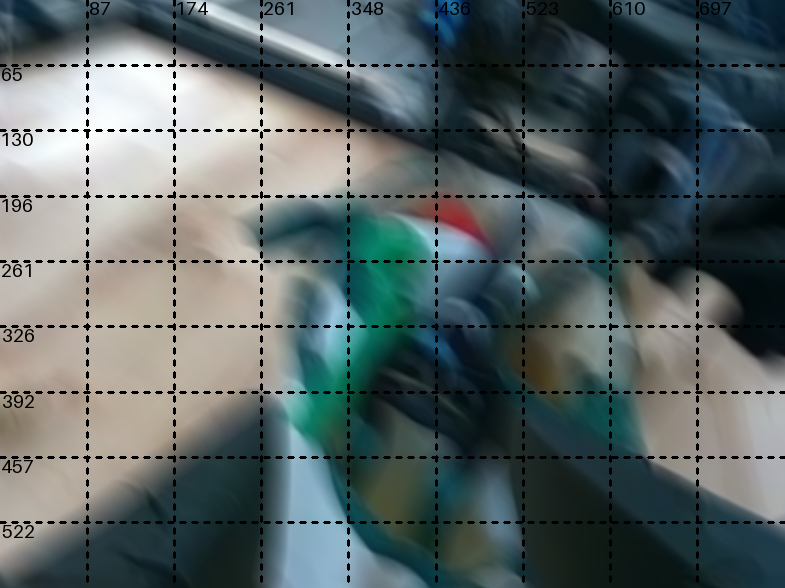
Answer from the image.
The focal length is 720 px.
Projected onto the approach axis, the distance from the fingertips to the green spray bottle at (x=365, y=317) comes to 11.3 centimeters.
